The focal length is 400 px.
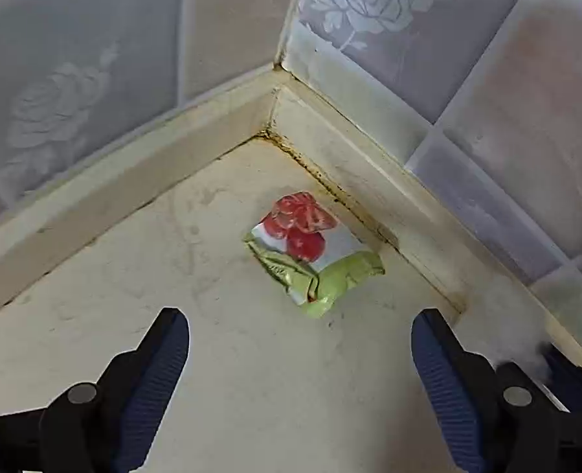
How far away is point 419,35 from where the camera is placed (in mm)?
136

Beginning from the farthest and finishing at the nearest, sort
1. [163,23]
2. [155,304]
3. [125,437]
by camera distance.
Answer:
1. [155,304]
2. [163,23]
3. [125,437]

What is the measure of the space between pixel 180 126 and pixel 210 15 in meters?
0.052

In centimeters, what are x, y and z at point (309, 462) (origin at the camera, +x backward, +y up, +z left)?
(-15.4, -9.8, -0.8)

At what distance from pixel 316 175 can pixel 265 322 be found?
85mm

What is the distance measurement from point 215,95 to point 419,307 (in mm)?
146

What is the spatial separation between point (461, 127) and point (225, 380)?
0.145 meters

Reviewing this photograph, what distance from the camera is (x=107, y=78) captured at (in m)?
0.118

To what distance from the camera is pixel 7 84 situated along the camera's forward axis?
0.086 m

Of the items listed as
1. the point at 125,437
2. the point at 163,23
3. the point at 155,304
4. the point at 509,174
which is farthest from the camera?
the point at 155,304

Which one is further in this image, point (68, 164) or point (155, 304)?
point (155, 304)

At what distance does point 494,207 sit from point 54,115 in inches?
7.04

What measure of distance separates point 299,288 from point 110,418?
10.8 cm

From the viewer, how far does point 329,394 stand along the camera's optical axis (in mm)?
169

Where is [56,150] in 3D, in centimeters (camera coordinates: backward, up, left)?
(-12.3, 3.0, 8.5)

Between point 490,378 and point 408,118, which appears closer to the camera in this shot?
point 490,378

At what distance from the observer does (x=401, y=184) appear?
0.184 metres

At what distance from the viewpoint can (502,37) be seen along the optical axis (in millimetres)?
113

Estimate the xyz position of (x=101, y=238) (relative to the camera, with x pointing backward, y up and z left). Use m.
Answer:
(-0.171, -0.002, 0.088)

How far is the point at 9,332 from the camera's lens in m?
0.142

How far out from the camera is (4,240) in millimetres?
123

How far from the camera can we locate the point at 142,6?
0.104 m

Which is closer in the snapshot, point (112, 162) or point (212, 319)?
point (112, 162)
